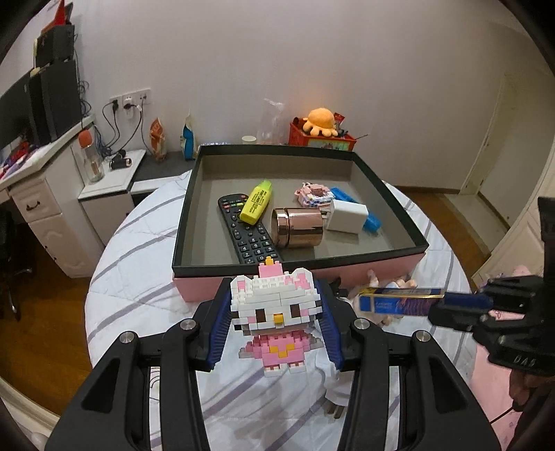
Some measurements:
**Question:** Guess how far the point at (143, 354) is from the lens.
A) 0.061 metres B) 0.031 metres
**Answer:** A

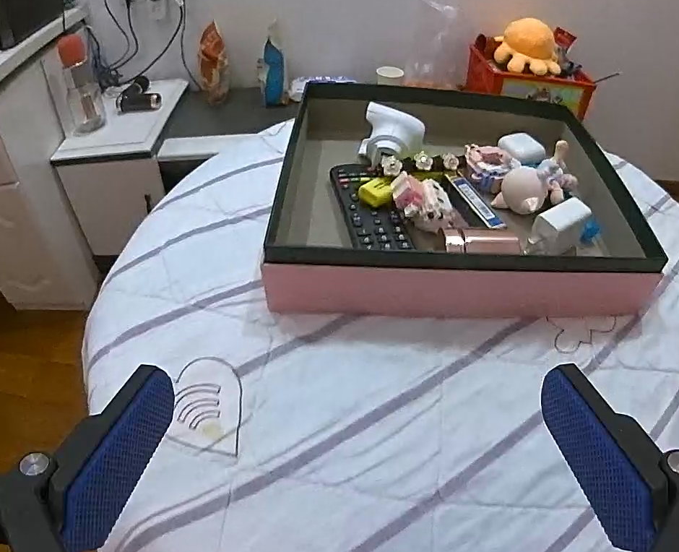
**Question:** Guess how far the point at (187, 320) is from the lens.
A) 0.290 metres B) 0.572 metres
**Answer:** A

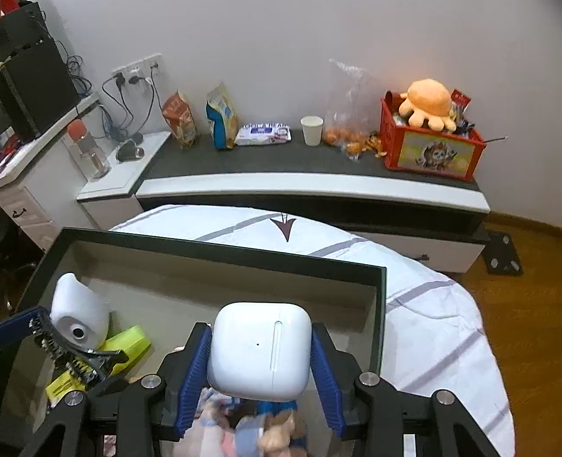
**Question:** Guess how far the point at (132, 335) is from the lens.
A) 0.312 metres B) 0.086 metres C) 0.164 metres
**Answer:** C

